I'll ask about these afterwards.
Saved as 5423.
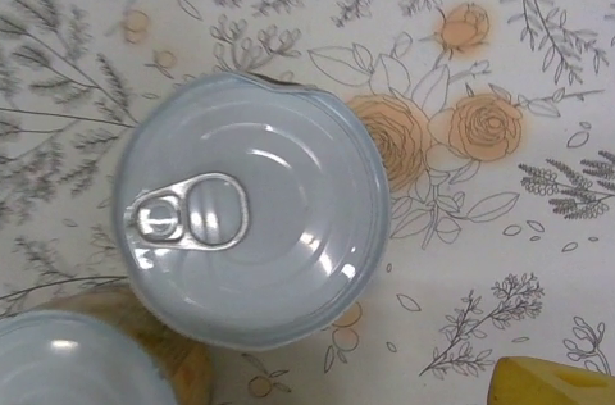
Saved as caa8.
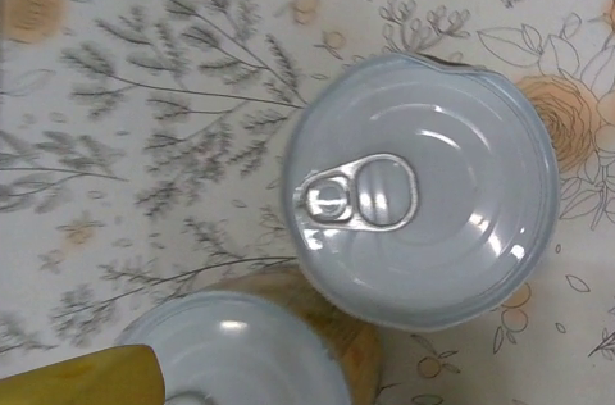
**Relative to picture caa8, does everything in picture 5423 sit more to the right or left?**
left

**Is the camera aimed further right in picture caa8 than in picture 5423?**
no

